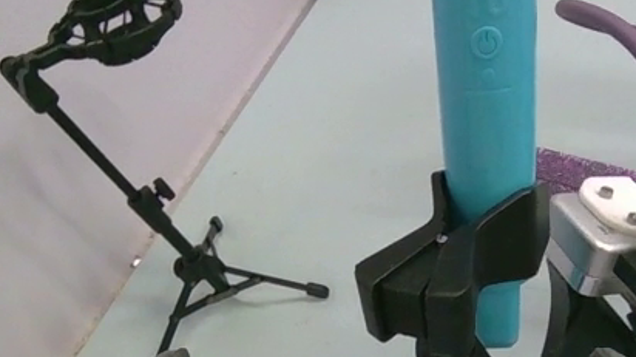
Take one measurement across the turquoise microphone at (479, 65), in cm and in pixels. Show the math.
Real size ≈ 3.1 cm
Endpoints: (437, 65), (534, 65)
Size in the image = 534 - 437 = 97 px
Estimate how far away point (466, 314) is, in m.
0.208
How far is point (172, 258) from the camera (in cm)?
75.0
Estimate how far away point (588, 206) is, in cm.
25.6
